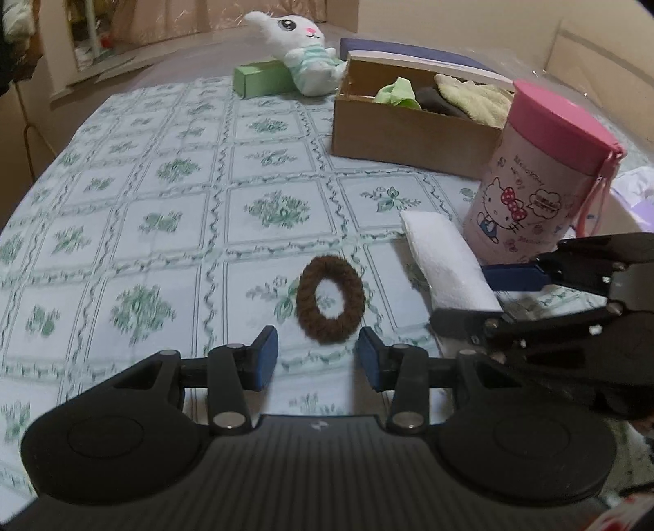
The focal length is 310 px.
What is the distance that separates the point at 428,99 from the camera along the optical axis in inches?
12.89

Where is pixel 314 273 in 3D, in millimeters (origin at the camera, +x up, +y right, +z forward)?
(-9, -3, 188)

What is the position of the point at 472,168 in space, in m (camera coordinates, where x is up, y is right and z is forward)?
(0.096, 0.163, 0.286)

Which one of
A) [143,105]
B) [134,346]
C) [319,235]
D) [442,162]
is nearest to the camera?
[134,346]

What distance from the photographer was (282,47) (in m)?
0.37

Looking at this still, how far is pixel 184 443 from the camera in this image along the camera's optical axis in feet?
0.16

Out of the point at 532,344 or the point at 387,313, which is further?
the point at 387,313

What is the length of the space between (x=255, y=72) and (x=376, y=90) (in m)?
0.19

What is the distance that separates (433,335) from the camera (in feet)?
0.57

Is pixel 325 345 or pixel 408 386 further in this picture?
pixel 325 345

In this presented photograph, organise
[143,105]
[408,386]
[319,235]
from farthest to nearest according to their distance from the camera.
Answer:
[143,105] → [319,235] → [408,386]

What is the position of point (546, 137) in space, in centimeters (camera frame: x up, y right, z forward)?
(7.4, 13.9, 13.7)

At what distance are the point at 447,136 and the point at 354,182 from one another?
0.349 ft

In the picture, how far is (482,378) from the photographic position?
3.14 inches

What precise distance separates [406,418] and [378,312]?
0.412 ft

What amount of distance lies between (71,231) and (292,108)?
326mm

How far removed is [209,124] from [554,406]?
42.5 cm

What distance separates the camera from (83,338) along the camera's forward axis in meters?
0.16

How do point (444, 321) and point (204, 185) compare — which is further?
point (204, 185)

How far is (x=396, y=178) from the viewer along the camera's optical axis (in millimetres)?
283

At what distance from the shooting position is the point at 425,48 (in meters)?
0.60

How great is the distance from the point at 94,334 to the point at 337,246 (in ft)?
0.61

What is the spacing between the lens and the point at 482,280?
17.3cm
